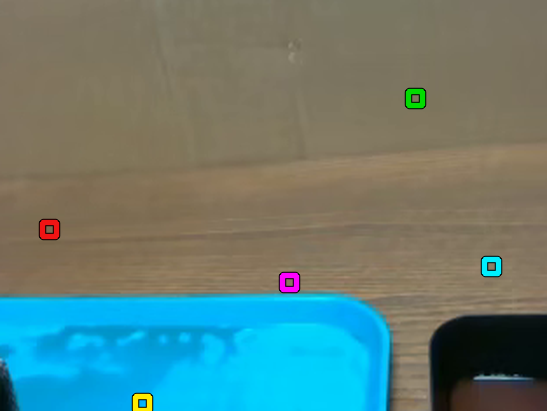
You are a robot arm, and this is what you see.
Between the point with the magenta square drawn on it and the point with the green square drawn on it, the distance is 26.5 cm.
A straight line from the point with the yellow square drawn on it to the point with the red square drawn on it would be 31.4 cm long.
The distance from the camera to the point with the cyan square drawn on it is 41.4 cm.
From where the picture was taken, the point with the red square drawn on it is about 61.2 cm away.
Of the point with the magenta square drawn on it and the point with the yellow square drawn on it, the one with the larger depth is the point with the magenta square drawn on it.
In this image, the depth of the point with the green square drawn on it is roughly 59.4 cm.
